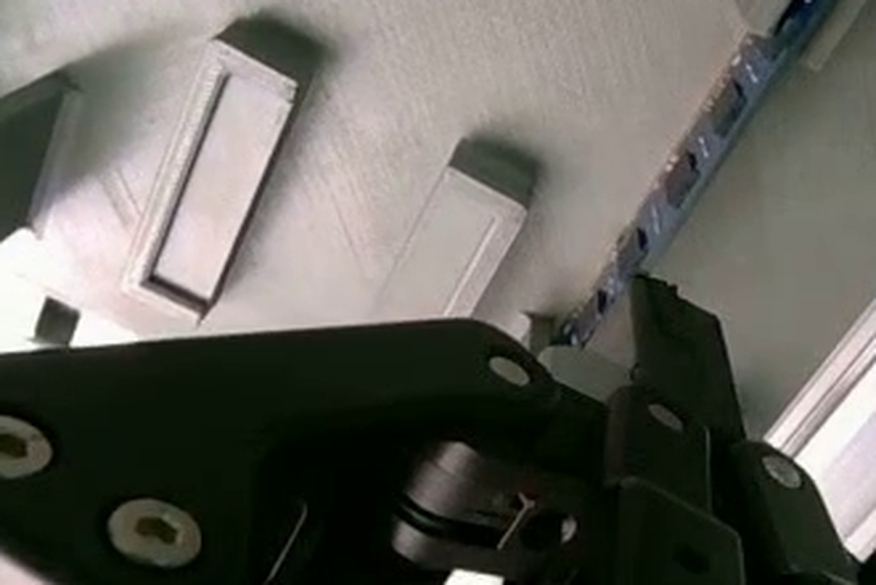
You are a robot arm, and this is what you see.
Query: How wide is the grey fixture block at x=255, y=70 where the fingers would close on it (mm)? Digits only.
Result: 17
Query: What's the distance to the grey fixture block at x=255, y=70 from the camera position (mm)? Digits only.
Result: 187
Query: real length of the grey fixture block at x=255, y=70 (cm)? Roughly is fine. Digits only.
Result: 6
